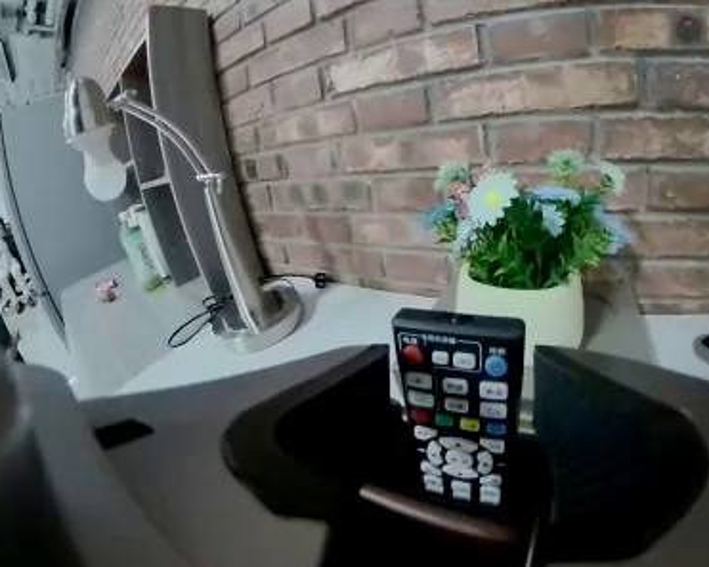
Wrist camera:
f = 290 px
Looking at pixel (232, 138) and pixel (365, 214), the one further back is pixel (232, 138).
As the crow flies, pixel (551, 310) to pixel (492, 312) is 5.0 centimetres.
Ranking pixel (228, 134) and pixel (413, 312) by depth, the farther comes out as pixel (228, 134).
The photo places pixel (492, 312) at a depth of 22.8 centimetres.
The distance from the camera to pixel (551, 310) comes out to 19.8 centimetres.
